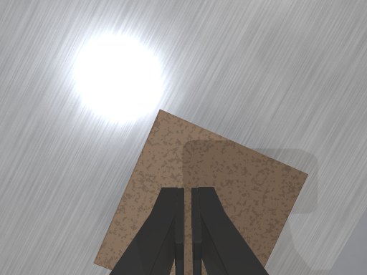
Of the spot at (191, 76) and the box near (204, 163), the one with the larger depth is the spot at (191, 76).
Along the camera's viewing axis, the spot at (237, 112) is 16.6 cm out.
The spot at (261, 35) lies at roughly 16.3 cm from the camera.
